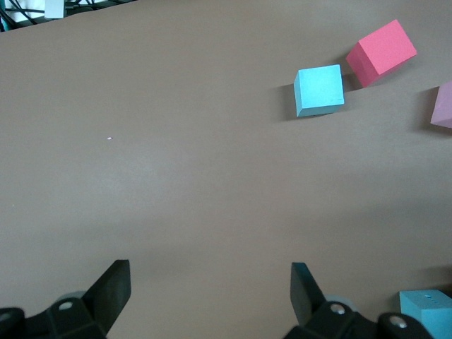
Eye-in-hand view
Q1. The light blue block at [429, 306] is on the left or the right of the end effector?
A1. right

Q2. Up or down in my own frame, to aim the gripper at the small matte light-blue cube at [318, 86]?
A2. up

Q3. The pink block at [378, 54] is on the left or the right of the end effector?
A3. right

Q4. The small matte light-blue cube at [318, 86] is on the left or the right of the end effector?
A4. right

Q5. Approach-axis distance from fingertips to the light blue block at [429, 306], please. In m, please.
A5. about 0.217 meters

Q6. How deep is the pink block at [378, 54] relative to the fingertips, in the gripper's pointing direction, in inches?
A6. about 9.8 inches

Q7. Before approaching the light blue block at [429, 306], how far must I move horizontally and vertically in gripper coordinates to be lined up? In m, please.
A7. right 0.301 meters / down 0.152 meters

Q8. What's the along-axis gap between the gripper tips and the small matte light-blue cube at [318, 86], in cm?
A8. about 25.6 centimeters

